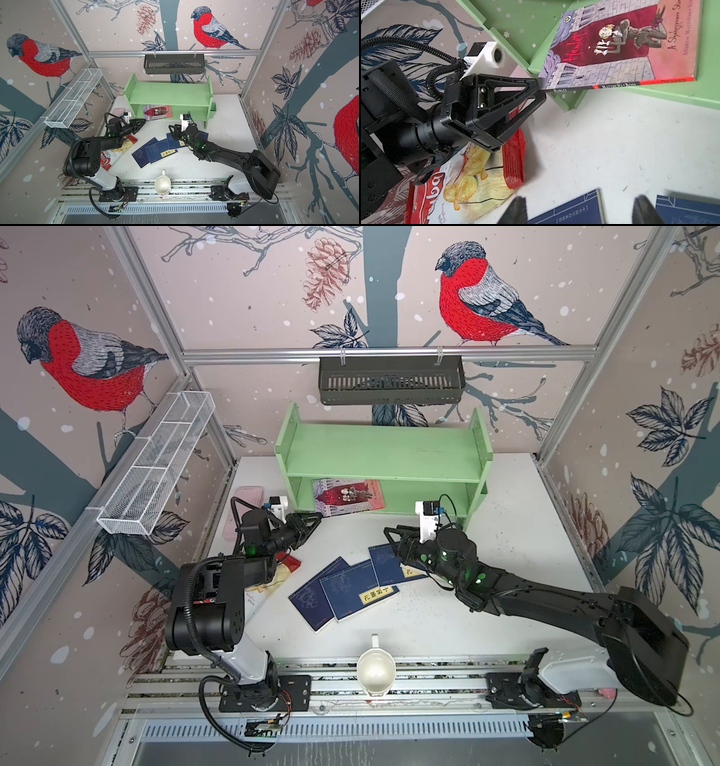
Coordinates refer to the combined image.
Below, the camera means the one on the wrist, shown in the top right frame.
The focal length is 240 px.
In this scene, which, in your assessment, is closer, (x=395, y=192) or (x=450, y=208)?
(x=450, y=208)

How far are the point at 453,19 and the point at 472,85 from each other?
0.41m

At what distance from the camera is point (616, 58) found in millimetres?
237

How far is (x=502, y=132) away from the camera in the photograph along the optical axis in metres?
0.32

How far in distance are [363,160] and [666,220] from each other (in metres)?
0.33

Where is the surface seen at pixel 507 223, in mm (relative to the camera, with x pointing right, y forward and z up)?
(-9, 86, -32)

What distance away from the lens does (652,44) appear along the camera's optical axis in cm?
21.4

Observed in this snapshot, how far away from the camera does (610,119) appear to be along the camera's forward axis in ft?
1.25

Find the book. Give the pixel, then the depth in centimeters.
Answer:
(624, 35), 24.1 centimeters

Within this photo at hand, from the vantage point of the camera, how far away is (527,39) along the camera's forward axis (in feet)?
1.23

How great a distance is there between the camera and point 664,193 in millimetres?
276

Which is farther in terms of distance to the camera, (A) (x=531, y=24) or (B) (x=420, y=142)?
(A) (x=531, y=24)

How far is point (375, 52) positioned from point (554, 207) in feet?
1.61

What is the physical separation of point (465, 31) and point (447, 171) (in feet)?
1.09

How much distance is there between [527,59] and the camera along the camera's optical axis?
382mm

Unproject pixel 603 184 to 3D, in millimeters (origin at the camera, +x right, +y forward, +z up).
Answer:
(88, 335, -89)

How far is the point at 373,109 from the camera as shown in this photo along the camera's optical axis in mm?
298

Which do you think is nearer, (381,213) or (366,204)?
(366,204)
